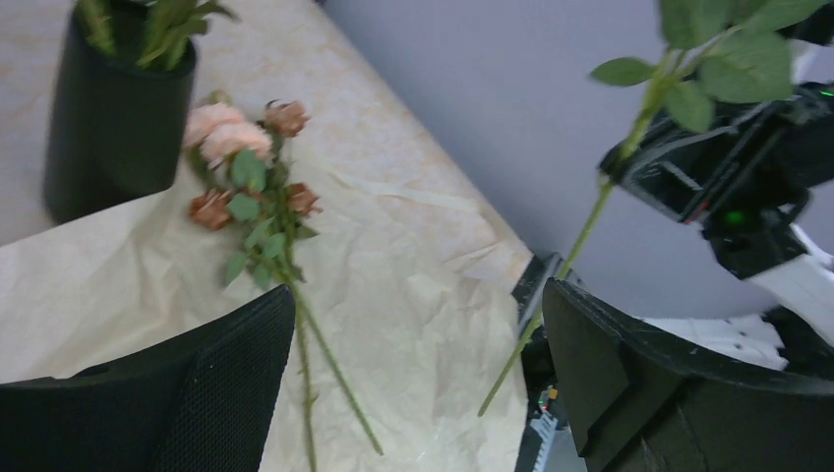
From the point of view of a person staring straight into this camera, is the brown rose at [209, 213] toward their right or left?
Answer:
Right.
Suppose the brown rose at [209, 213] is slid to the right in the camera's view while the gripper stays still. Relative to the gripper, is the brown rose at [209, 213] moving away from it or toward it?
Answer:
Toward it.
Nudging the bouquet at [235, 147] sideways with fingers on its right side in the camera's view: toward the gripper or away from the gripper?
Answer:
Away from the gripper.
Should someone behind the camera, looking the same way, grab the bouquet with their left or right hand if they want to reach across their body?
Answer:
Right.
